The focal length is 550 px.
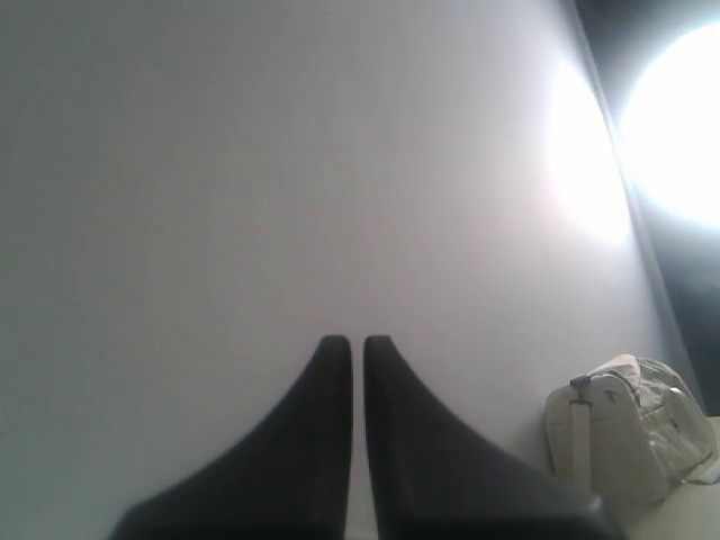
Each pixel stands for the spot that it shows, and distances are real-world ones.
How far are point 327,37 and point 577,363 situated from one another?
112.6cm

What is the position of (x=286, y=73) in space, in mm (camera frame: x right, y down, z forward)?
(-123, -297, 961)

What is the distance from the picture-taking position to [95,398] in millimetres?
612

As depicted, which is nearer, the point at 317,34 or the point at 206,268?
the point at 206,268

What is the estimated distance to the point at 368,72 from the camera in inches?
45.31

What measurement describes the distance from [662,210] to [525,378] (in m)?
1.433

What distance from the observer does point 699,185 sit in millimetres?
2270

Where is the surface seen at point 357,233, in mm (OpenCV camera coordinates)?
(-1, -21, 998)

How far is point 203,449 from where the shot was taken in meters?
0.690

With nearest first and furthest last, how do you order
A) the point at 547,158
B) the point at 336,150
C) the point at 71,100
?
the point at 71,100 < the point at 336,150 < the point at 547,158

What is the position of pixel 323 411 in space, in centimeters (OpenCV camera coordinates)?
(-0.5, 2.4, 8.1)

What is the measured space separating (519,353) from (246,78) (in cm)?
89.7

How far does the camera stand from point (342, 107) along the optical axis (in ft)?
3.467

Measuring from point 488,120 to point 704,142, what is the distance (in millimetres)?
1251

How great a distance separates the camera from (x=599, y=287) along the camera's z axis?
1847mm

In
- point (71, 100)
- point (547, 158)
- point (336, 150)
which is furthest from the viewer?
point (547, 158)

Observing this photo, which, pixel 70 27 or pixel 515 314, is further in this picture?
pixel 515 314

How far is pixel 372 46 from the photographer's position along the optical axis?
3.892 feet

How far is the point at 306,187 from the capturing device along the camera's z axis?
92.8 cm

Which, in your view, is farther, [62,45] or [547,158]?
[547,158]

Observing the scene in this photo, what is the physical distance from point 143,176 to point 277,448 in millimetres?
702

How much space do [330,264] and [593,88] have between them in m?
1.916

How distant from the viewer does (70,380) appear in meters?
0.598
